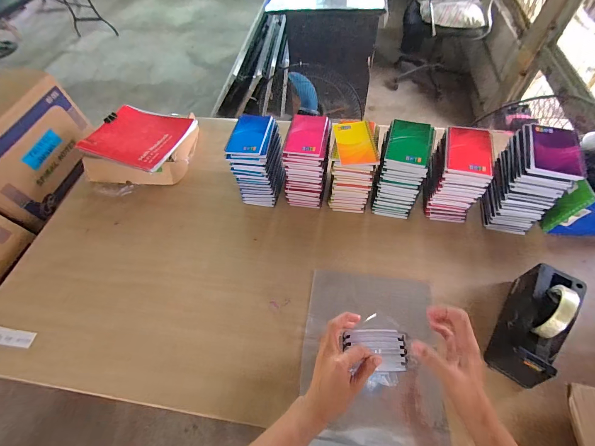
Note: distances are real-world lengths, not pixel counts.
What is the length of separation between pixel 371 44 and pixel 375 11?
23.3cm

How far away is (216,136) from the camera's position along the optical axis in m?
1.003

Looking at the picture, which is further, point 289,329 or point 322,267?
point 322,267

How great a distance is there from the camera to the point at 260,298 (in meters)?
0.632

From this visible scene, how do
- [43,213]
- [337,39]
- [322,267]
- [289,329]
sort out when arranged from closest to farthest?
[289,329] < [322,267] < [43,213] < [337,39]

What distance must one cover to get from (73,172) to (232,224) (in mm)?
738

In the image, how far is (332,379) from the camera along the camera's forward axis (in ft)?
1.244

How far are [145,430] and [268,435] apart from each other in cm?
126.4

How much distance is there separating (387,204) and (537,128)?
33.5 cm

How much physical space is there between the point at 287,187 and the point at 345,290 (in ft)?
0.944

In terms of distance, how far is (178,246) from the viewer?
28.76 inches

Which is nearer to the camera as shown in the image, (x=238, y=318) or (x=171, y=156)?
(x=238, y=318)

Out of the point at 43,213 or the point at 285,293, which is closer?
the point at 285,293

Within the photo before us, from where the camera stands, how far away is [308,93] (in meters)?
1.134

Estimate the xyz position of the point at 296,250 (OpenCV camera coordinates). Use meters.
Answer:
(-0.002, 0.069, 0.687)

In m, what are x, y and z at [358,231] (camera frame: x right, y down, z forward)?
(0.154, 0.022, 0.702)

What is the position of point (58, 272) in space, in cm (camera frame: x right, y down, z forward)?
(-60.4, 12.5, 70.8)

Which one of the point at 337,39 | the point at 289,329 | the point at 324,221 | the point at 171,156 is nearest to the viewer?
the point at 289,329

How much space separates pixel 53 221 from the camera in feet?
2.605

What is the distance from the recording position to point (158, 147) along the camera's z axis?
2.646ft

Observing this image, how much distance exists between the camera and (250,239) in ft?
2.368

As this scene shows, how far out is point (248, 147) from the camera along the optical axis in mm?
643

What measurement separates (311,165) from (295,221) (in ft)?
0.529
